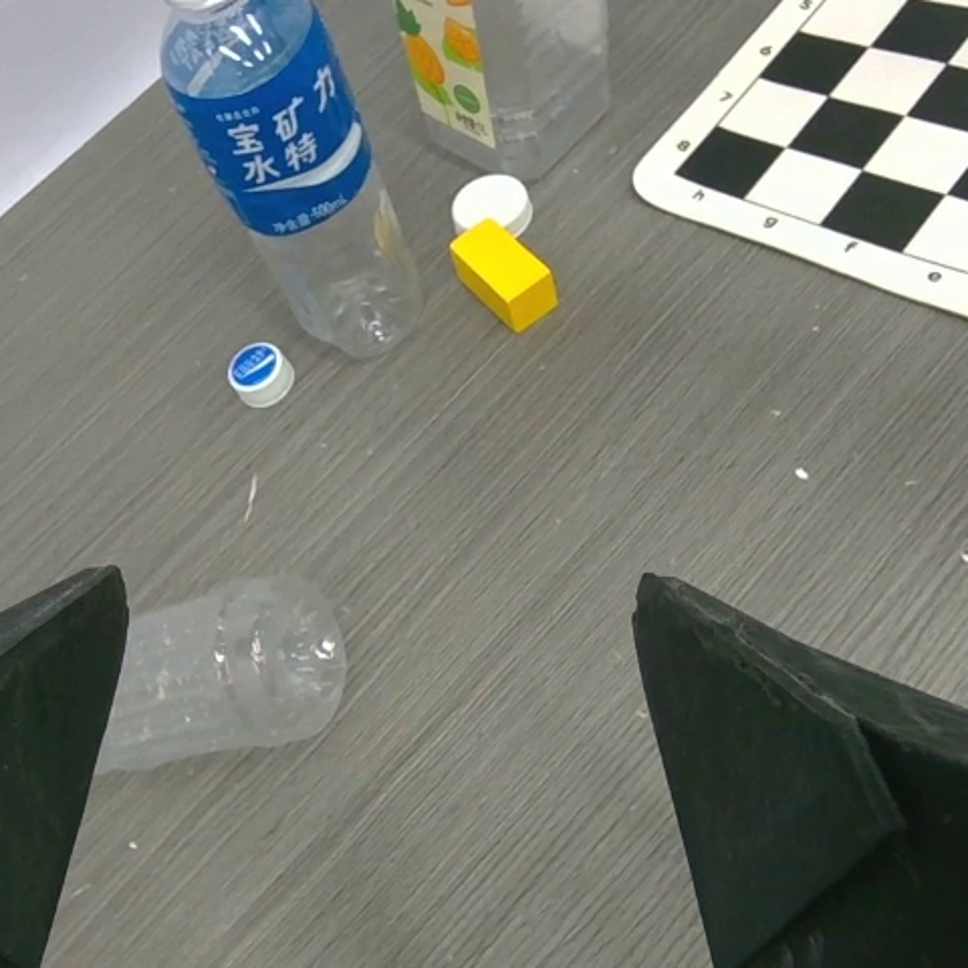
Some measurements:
Looking from the gripper camera, is the white-yellow-orange label or the bottle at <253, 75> the one farther from the fingertips? white-yellow-orange label
How do I get the white-yellow-orange label at <438, 41> to the location of the bluish-white cap at <259, 372>? Answer in camera directions: left/right, up/down, forward/back. Answer in millimeters. left: 87, down: 150, forward: 29
